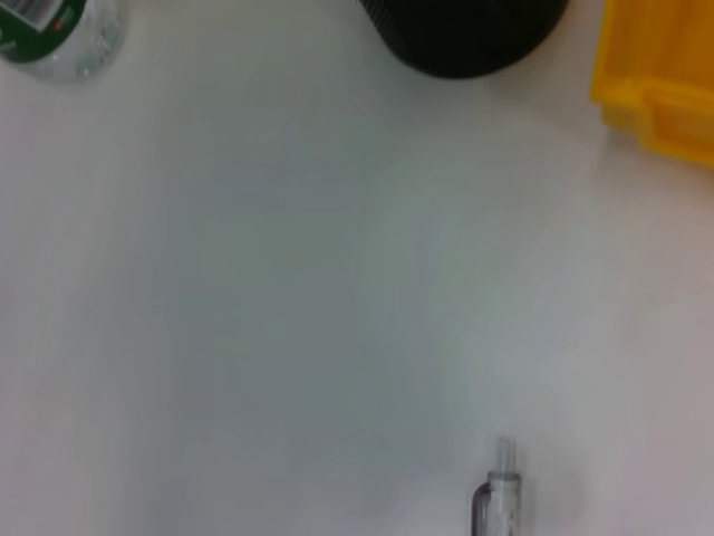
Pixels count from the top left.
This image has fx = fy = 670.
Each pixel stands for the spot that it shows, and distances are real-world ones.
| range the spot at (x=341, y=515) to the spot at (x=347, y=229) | 0.109 metres |
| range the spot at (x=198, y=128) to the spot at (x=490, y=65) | 0.131 metres |
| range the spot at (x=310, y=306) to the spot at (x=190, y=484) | 0.086 metres |
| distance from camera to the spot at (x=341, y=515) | 0.251 metres |
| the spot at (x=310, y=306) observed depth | 0.270 metres |
